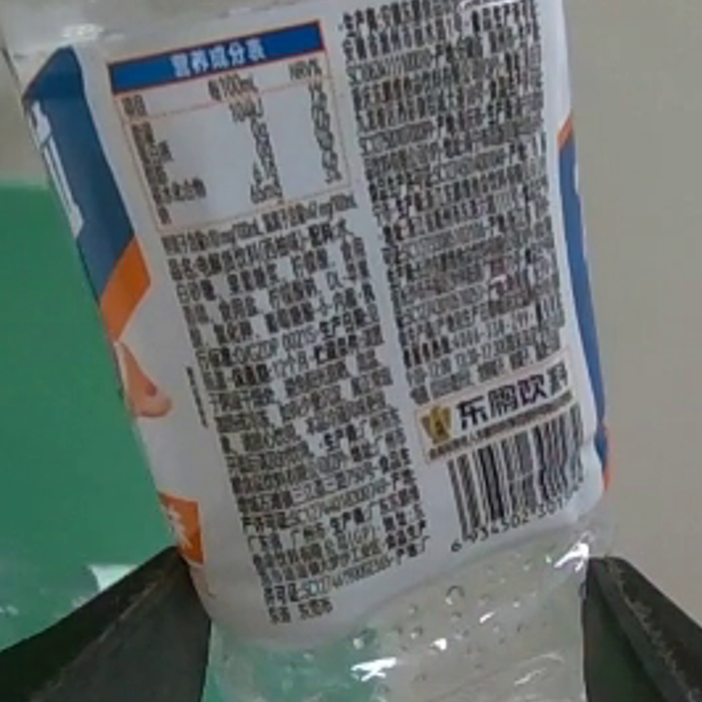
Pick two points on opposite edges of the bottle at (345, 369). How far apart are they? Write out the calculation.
Actual size ≈ 5.8 cm
Edge pixels: (123, 392), (596, 344)
Apparent size = sqrt((596 - 123)^2 + (392 - 344)^2) = 475 px
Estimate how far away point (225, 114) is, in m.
0.103
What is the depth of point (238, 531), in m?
0.125
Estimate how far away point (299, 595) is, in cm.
13.0
